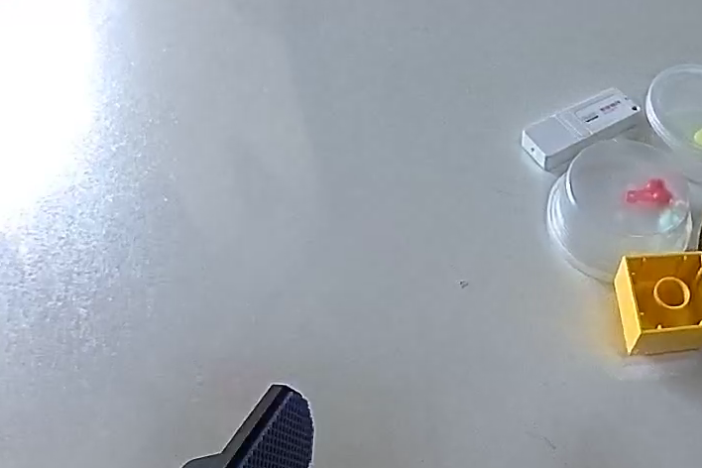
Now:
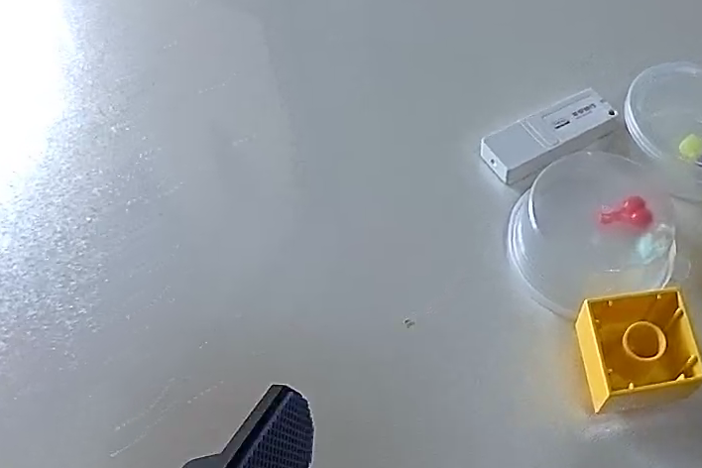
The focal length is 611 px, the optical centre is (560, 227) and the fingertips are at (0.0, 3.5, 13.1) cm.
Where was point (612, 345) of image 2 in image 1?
[645, 294]
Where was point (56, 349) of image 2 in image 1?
[86, 350]
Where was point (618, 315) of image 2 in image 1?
[650, 272]
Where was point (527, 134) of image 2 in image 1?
[562, 126]
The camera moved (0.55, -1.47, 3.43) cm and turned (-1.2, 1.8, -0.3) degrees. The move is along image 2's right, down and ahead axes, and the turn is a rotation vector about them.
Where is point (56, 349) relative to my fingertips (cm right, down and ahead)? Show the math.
Match in image 1: (86, 350)
Lens distortion: too large to triangulate
Estimated depth ~ 16.1 cm
Right of the camera ~ -18.2 cm
Down from the camera ~ 4.4 cm
From the fingertips = (right, down, depth) - fingertips = (-18.2, 4.4, 16.1) - (0.0, 3.5, 13.1) = (-18.2, 0.9, 3.0) cm
Between the fingers? no
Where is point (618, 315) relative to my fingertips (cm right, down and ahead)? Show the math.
Match in image 1: (650, 272)
Lens distortion: small
Without the rotation = (650, 272) rotated by (1.2, -1.8, 0.3) degrees = (630, 259)
Parallax in y = 259 - 315 = -56 px
Pixels from centre = 259 - 227 = 32 px
Depth = (focal length * move down - pixels from centre * move ahead) / parallax = (611 * (-1.47) - 32 * 3.43) / (-56) = (-898.17 - 109.76) / (-56) = -1007.93 / (-56) = 18.0 cm
Right of the camera = (x - centre x) * depth / focal length = (618 - 560) * 18.0 / 611 = 1.7 cm
Down from the camera = (y - centre y) * depth / focal length = (315 - 227) * 18.0 / 611 = 2.6 cm
From the fingertips = (right, down, depth) - fingertips = (1.7, 2.6, 18.0) - (0.0, 3.5, 13.1) = (1.7, -0.9, 4.9) cm
Between the fingers? no
